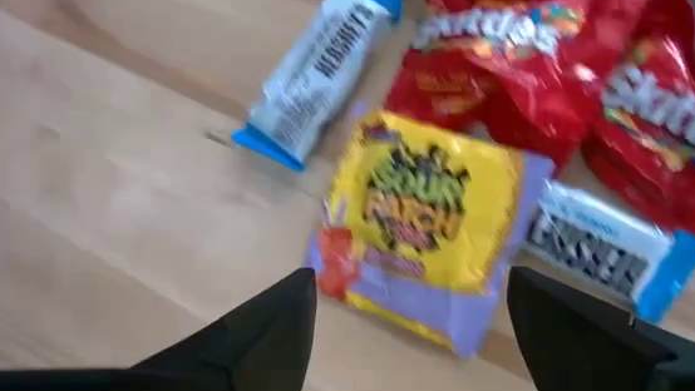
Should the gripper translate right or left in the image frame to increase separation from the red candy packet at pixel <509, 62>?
left
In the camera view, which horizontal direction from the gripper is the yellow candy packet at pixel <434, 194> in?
right
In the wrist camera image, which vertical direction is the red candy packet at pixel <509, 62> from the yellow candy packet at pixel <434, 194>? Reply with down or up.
up
